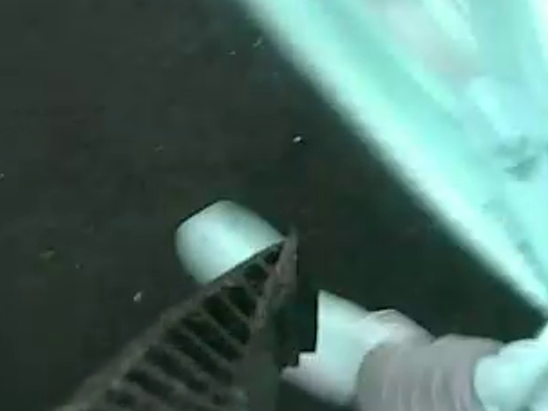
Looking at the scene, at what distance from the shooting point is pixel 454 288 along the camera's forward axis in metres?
0.27

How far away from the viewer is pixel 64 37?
0.878 feet

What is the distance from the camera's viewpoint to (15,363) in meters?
0.24

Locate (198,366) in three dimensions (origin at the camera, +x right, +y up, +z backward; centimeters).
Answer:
(-0.9, -2.0, -10.5)

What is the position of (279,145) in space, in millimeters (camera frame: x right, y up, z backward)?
(2, 19, -270)

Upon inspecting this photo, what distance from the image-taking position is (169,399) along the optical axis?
9.9 cm

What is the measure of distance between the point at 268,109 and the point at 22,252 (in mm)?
86

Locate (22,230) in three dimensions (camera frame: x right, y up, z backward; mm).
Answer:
(-71, -7, -250)

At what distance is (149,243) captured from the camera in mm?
255

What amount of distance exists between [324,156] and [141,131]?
5.8 cm

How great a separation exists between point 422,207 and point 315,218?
0.120 ft

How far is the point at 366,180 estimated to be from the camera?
271mm

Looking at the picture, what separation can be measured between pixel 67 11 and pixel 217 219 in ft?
0.27

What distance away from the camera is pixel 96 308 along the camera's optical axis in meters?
0.25

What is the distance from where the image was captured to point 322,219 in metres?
0.27

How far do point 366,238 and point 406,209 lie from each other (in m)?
0.02

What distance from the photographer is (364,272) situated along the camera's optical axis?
0.26m

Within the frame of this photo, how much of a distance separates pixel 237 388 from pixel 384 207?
0.17 metres
